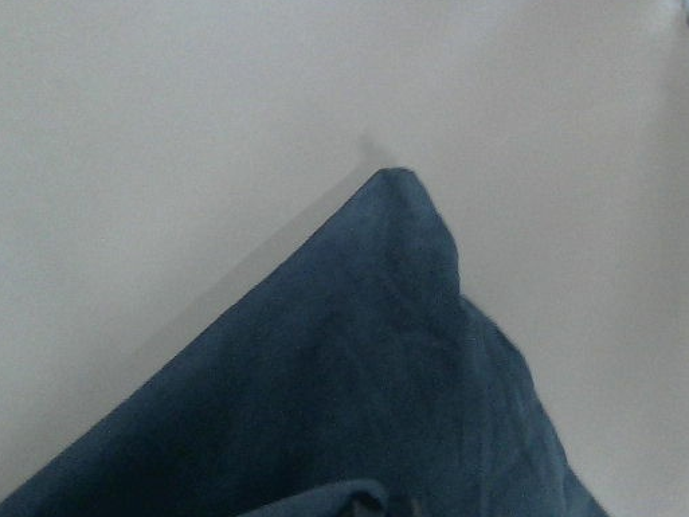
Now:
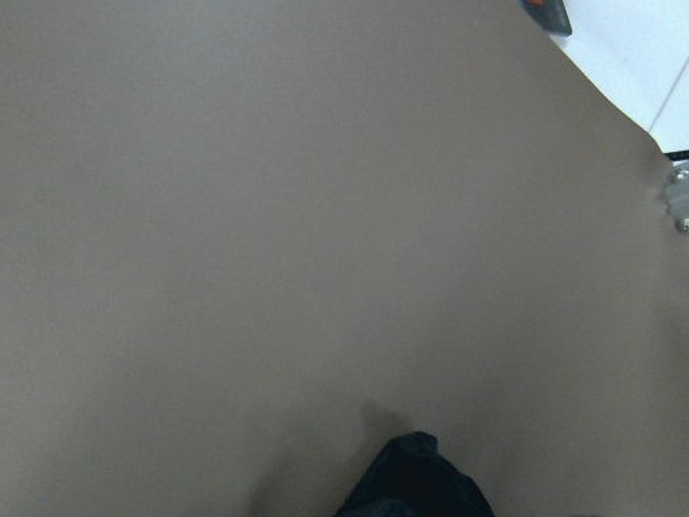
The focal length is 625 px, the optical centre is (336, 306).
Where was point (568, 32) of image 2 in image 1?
out of view
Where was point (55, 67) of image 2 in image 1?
out of view
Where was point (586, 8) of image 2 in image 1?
out of view
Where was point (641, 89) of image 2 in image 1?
out of view
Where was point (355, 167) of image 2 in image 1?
out of view
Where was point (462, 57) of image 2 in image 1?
out of view
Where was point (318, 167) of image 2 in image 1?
out of view
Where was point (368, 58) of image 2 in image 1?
out of view
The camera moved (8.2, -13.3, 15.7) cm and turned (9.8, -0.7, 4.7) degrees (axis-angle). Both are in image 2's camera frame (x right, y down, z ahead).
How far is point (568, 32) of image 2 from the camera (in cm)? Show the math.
Match in image 1: out of view, so can't triangulate
Depth by eye: about 39.9 cm
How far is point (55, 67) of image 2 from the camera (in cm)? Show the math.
Match in image 1: out of view, so can't triangulate
Depth by eye: about 22.2 cm
